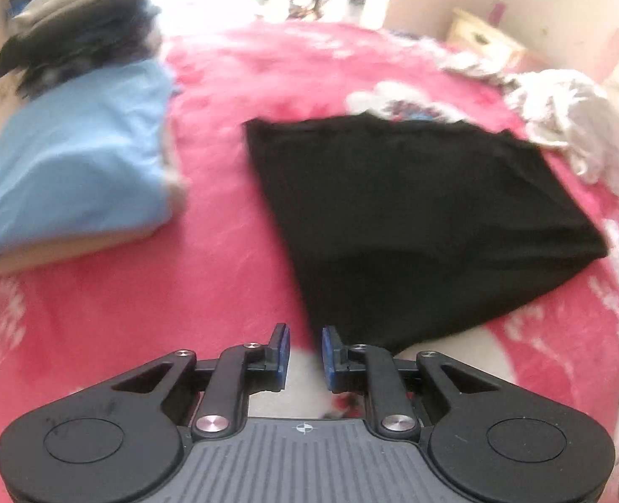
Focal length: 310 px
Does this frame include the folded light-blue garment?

Yes.

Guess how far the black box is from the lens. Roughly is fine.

Black box not found.

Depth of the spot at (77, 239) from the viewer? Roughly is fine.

Approx. 8 inches.

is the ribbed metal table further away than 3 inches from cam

No ribbed metal table in this image.

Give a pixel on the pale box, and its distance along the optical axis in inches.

(482, 37), 44 inches

